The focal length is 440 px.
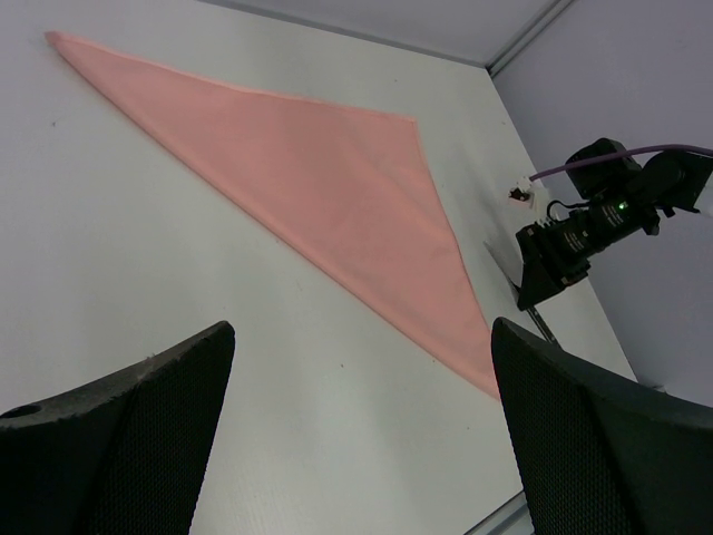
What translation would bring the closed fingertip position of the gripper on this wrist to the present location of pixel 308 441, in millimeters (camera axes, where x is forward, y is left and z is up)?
(264, 50, -144)

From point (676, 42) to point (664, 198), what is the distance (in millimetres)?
401

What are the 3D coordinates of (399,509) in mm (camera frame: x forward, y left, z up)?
(434, -37, -240)

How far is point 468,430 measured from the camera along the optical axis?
518 millimetres

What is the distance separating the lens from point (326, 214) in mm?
530

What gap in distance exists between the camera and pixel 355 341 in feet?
1.585

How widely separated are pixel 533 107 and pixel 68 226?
0.864 metres

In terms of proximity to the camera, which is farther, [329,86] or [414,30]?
[414,30]

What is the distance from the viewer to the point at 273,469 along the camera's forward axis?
0.387 metres

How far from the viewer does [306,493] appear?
0.394 m

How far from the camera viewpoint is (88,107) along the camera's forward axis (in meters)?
0.427

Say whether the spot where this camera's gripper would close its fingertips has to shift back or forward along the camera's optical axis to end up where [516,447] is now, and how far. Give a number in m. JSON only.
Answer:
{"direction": "back", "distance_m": 0.027}

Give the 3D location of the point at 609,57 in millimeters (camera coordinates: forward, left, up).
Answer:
(782, -448, 384)

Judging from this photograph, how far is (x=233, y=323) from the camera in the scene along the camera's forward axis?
0.419 meters

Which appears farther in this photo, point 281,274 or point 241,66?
point 241,66

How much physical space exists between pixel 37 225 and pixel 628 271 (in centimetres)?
88.6

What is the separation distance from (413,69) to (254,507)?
70.3 cm

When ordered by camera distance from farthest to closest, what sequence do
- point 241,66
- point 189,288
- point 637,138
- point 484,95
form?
1. point 484,95
2. point 637,138
3. point 241,66
4. point 189,288

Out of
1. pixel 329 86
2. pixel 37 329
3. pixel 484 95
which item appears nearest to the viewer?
pixel 37 329

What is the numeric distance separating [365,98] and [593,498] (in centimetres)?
65.2

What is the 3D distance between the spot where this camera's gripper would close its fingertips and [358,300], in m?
0.358

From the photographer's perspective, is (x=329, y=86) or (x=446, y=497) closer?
(x=446, y=497)

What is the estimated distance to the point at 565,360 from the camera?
105mm

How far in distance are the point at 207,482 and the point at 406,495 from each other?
0.658ft

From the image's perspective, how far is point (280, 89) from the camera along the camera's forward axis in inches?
22.51

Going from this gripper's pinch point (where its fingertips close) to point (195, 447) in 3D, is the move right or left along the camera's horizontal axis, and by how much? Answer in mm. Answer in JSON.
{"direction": "left", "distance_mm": 43}

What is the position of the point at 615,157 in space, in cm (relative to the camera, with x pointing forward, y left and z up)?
(53.1, -31.0, 13.8)
